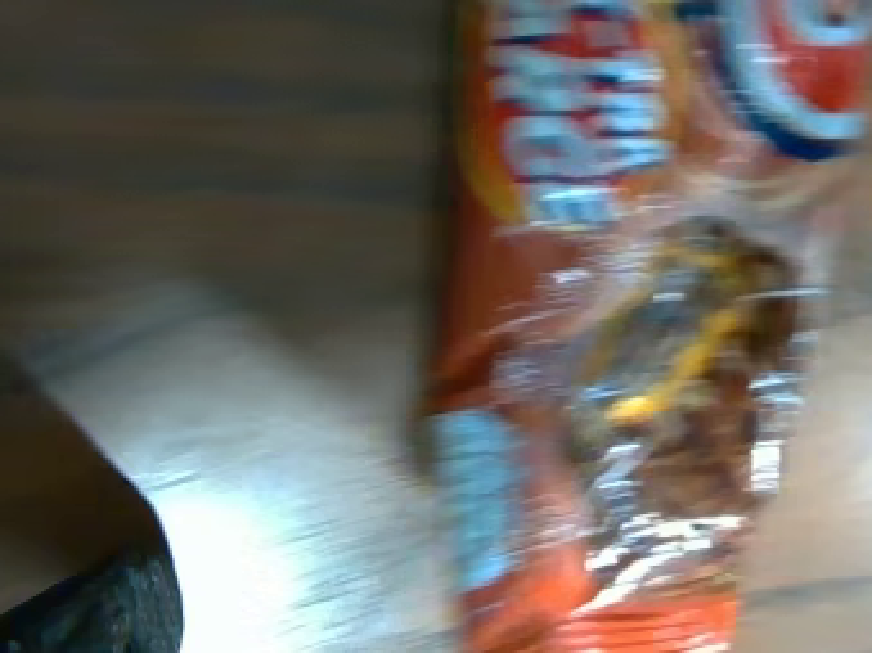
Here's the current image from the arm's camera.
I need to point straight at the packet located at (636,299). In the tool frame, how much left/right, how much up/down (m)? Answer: It's 0.008 meters to the right and 0.031 meters up in the gripper's frame.
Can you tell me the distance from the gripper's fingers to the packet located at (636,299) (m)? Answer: My estimate: 0.035 meters.
